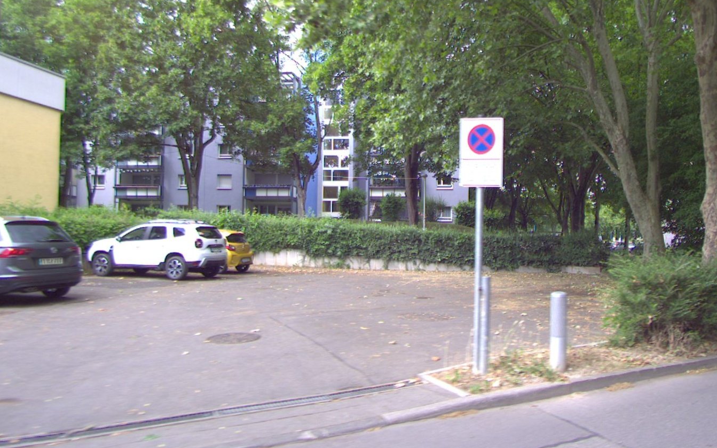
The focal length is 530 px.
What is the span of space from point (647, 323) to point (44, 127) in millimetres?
21030

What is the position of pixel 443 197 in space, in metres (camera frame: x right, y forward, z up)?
(7.34, 44.75, 2.18)

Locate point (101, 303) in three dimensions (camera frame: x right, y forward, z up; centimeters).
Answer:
(-482, 1015, -144)

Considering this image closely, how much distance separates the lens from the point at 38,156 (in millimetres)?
19912

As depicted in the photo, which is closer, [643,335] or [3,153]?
[643,335]

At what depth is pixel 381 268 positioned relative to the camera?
1915cm

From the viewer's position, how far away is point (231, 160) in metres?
48.1

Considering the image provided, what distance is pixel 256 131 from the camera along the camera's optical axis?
28.2 metres

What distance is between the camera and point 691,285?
625 centimetres

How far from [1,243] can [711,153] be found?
44.4 feet

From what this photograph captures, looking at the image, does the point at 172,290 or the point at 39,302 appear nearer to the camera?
the point at 39,302

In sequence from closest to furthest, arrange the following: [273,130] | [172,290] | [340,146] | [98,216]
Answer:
[172,290]
[98,216]
[273,130]
[340,146]

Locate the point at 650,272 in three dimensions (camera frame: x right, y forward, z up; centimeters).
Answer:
(347, 606, -55)

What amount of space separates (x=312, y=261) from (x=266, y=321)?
13.8 meters

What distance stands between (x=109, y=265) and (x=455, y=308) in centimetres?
1155

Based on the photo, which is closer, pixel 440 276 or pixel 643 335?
pixel 643 335

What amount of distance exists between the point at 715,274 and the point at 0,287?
11482 millimetres

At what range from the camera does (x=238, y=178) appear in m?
47.9

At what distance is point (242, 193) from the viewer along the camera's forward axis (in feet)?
154

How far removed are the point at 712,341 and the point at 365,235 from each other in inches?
607

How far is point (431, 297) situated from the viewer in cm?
1114

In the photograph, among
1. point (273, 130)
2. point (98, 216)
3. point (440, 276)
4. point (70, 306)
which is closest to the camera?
point (70, 306)

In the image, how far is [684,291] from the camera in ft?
20.4
